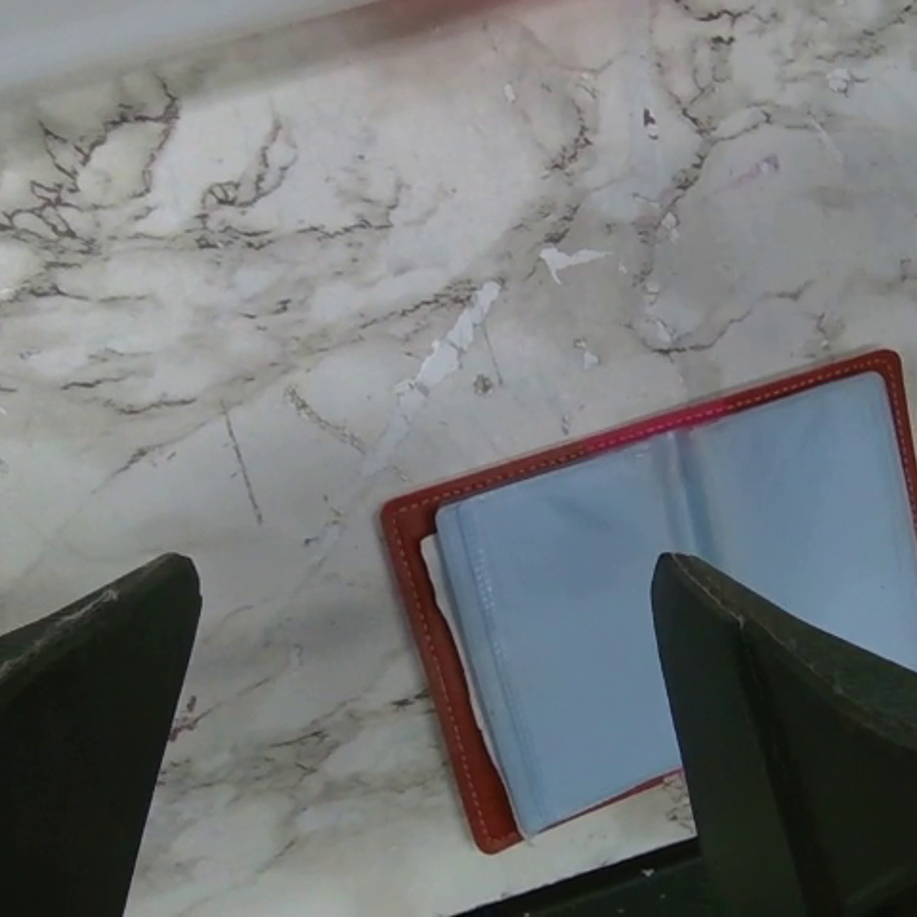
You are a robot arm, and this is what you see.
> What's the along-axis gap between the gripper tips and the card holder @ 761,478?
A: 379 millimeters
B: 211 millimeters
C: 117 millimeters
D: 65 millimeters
D
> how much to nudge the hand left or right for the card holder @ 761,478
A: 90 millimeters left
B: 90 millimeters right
B
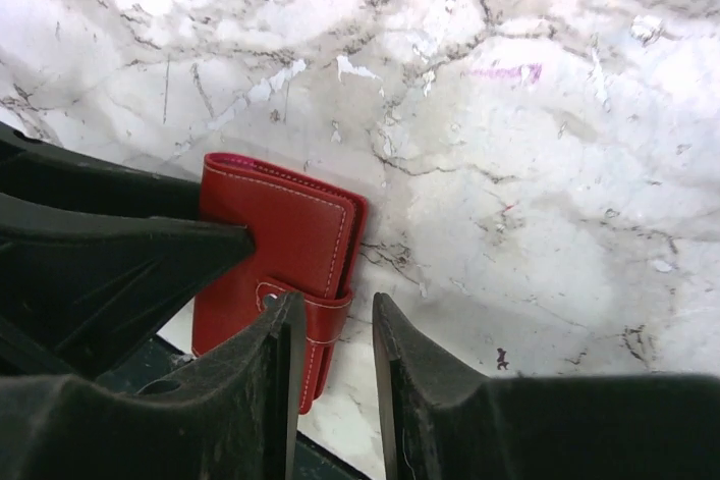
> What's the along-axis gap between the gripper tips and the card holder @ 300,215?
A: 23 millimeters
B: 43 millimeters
B
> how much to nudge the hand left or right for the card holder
16 millimeters left
